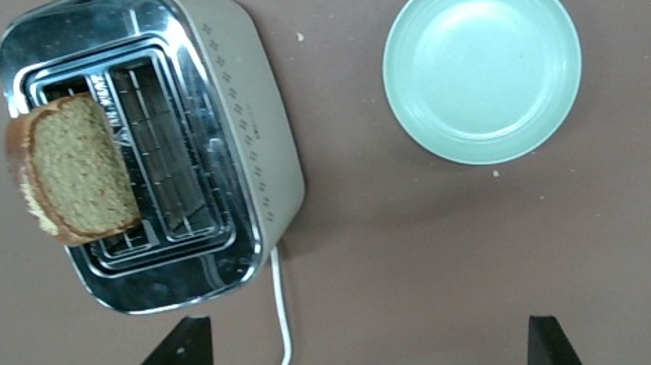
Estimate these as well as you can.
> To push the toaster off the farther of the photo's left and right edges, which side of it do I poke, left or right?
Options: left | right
left
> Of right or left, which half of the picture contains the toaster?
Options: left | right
left
